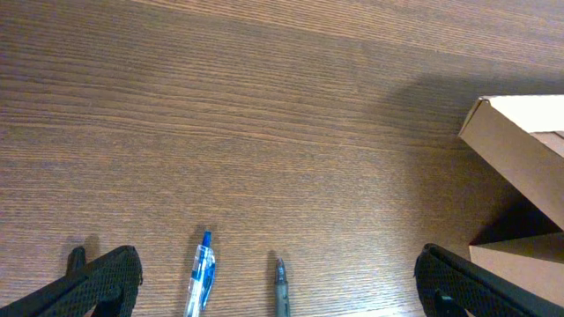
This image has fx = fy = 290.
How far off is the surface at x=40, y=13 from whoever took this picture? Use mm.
Somewhere near 211 mm.
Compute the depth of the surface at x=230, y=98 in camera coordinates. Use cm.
Approximately 23.3 cm.
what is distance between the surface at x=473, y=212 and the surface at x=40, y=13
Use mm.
Roughly 398 mm in a straight line.
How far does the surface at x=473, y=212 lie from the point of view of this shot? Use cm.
The surface at x=473, y=212 sits about 26.7 cm away.
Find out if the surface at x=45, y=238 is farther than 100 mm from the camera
yes
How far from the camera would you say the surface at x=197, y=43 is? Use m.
I'd say 0.233 m.
